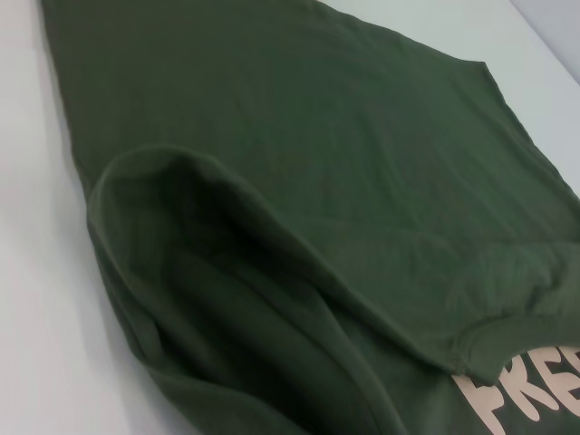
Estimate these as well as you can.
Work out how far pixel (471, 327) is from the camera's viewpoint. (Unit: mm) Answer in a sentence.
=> The depth is 327 millimeters.
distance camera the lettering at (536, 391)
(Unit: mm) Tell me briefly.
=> Around 324 millimeters.
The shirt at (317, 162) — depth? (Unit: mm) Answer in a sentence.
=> It's 351 millimeters away.
